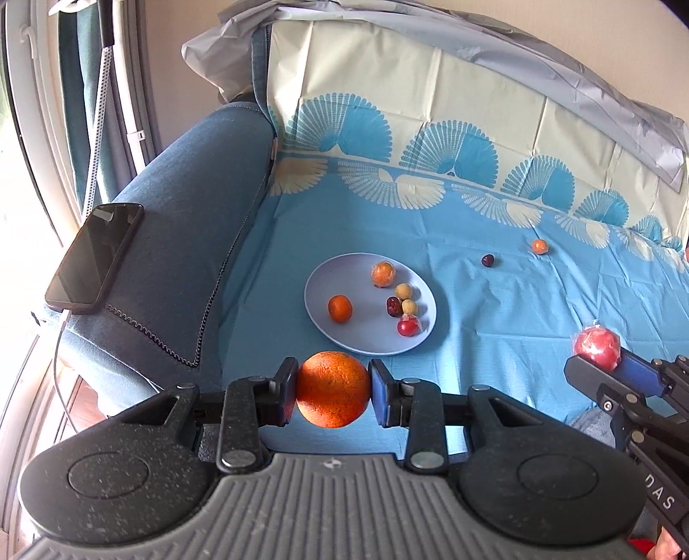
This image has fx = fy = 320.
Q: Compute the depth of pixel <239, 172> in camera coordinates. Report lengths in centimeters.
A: 51.1 centimeters, roughly.
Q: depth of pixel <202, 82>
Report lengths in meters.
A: It's roughly 0.765 meters from the lens.
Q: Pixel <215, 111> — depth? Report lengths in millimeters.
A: About 631 millimeters from the camera.
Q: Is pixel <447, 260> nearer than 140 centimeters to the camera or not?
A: yes
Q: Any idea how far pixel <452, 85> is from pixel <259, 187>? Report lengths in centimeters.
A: My estimate is 50.1 centimeters.
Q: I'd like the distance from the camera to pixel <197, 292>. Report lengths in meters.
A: Looks like 0.357 meters.
